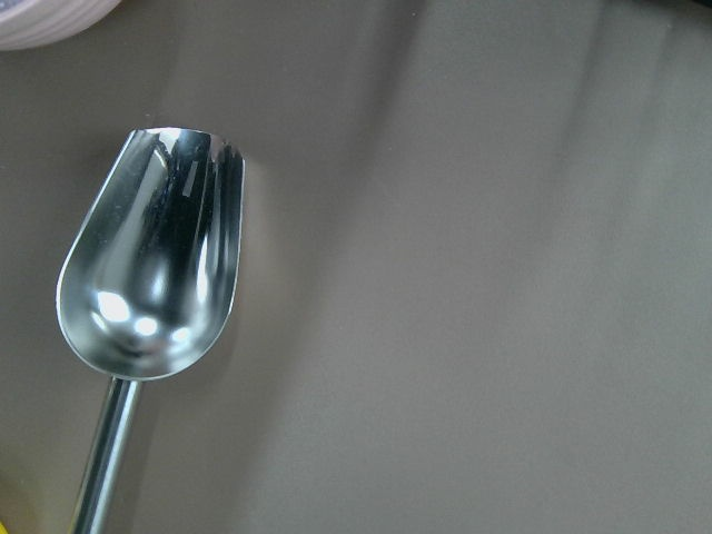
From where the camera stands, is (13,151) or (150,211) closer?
(150,211)

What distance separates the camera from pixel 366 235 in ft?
1.024

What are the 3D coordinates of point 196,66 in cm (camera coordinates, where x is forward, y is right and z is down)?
(31.1, -9.7, -12.0)

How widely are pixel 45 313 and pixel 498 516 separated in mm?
313

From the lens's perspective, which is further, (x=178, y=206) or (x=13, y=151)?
(x=13, y=151)

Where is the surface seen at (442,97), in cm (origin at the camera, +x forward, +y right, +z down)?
(30.4, 5.0, -9.9)

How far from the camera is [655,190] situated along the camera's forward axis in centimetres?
30.1

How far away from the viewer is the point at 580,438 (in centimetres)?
31.3

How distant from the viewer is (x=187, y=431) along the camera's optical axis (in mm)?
326

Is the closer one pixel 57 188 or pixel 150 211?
pixel 150 211

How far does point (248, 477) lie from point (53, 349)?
14.8 cm

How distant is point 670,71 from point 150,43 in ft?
1.008

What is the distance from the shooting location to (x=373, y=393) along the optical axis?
318 mm

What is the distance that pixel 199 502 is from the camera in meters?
0.329

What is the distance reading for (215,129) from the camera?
31.3 cm

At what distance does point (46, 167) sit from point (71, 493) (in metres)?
0.210

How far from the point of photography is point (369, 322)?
1.035 feet

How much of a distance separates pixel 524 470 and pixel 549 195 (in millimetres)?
168

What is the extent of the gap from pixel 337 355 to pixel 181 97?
0.604 ft

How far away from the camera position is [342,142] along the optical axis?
30.9 centimetres

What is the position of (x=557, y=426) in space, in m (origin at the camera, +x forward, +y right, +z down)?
(0.314, 0.122, 0.098)
